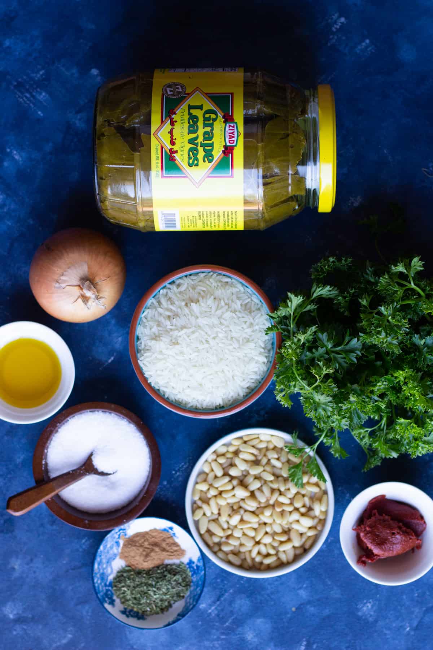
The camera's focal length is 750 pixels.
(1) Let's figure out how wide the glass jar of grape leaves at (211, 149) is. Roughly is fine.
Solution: 11 centimeters
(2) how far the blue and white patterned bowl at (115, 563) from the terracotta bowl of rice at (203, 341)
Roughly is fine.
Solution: 19 centimeters
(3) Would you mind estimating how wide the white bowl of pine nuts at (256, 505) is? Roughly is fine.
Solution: 11 centimeters
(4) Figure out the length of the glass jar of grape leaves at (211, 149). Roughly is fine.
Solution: 16 centimeters
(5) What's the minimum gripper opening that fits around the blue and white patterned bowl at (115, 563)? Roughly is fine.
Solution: 8 centimeters
